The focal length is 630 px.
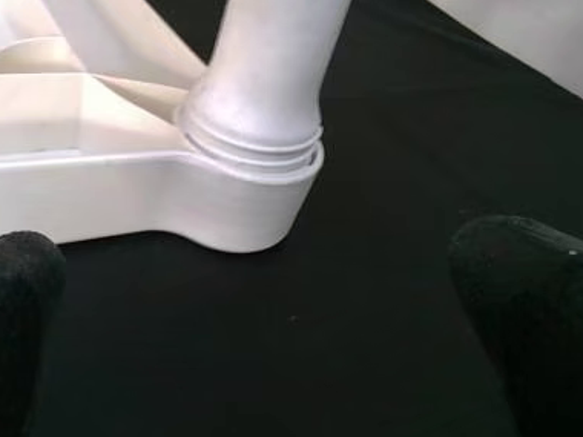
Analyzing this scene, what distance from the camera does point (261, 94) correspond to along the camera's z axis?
22.2 centimetres

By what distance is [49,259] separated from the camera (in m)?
0.09

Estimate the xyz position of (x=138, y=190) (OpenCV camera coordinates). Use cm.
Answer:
(-5.8, -1.0, 23.3)

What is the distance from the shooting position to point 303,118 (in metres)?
0.23

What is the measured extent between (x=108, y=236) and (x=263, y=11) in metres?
0.11

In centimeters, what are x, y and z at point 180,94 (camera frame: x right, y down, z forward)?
(-4.5, -5.1, 25.1)

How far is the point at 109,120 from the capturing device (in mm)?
223

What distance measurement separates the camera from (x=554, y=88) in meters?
0.59

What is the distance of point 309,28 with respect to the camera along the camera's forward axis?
8.28 inches

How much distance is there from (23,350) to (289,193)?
17.6cm

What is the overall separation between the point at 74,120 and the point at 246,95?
6.3 centimetres

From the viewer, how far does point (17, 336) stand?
0.08 m

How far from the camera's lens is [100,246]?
0.24 metres

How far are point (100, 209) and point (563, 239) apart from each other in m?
0.18

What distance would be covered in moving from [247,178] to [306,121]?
31 millimetres

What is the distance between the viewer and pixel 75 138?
0.22 meters

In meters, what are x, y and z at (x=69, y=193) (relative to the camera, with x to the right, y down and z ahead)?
(-0.078, -0.008, 0.215)

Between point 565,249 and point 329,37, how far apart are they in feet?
0.49
